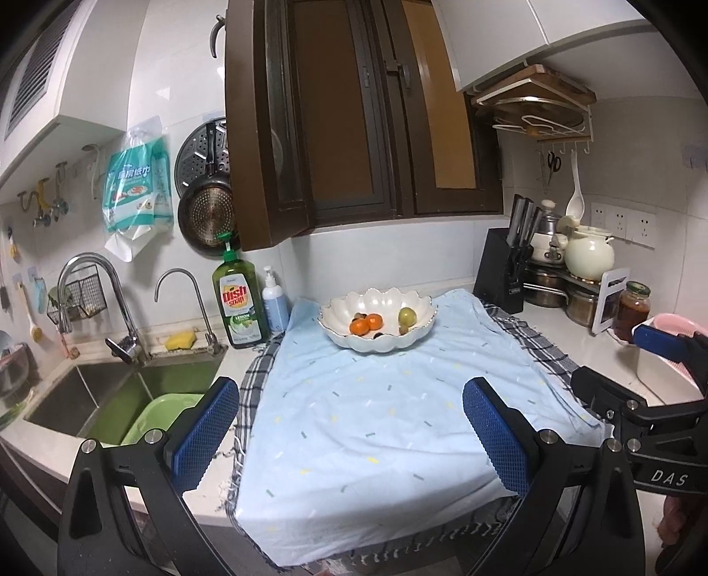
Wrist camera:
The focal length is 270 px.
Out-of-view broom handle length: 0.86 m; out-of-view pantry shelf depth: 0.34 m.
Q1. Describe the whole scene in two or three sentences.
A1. This is a tiled kitchen with a sink and curved taps on the left and a dark-framed window above the counter. A light blue cloth covers the middle of the counter and holds a white bowl with a few small round items, while a knife block, pots and a jar stand to the right. Black gripper jaws with blue pads reach in from the bottom of the view.

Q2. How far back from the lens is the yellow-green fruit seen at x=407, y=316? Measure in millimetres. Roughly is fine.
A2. 658mm

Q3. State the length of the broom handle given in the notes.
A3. 0.86 m

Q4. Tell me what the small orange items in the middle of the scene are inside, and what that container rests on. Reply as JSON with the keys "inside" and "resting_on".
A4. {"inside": "white scalloped bowl", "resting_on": "light blue cloth"}

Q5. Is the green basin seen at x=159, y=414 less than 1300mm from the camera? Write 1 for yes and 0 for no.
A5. 1

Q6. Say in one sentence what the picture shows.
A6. A gripper with two blue-padded jaws faces a kitchen counter where a scalloped bowl of small fruit-like items sits on a light blue cloth, with a sink to the left and cookware to the right.

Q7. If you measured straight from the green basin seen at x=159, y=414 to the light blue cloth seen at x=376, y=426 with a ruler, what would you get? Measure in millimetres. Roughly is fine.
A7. 678mm

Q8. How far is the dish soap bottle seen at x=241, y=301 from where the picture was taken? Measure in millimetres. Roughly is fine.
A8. 632mm

